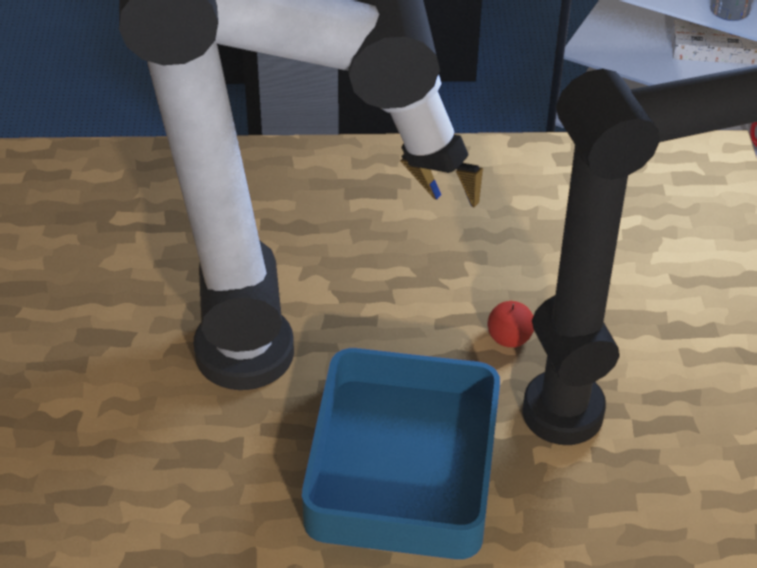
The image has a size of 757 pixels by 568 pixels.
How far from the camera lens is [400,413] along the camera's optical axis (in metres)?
1.923

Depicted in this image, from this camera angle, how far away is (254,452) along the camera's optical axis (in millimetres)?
1879

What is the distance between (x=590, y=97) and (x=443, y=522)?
582 mm

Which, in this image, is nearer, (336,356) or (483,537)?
(483,537)

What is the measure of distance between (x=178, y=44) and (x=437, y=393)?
644 millimetres

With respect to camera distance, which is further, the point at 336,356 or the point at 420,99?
the point at 336,356

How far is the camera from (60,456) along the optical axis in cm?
187.1

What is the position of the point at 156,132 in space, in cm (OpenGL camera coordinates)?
(-53.7, 36.7, -347.9)

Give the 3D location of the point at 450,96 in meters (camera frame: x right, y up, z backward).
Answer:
(0.181, 0.468, -3.587)

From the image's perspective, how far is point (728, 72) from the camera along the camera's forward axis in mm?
1620

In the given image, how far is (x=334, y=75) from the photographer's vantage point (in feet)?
10.063

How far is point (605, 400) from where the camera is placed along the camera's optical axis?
1.903 meters

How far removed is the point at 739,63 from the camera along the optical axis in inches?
111.88

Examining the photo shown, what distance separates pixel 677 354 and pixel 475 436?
1.069 feet

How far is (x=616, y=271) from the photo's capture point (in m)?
2.117

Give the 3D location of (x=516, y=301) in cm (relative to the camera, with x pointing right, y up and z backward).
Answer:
(19.1, -2.4, -199.6)

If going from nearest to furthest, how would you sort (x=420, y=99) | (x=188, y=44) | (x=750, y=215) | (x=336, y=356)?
(x=188, y=44)
(x=420, y=99)
(x=336, y=356)
(x=750, y=215)

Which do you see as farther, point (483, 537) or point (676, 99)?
point (483, 537)

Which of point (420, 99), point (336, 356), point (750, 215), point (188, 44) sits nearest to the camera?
point (188, 44)

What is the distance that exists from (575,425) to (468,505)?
0.179 meters

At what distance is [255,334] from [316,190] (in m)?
0.410

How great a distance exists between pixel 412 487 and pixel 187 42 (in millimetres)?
647

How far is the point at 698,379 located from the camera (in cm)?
197.4
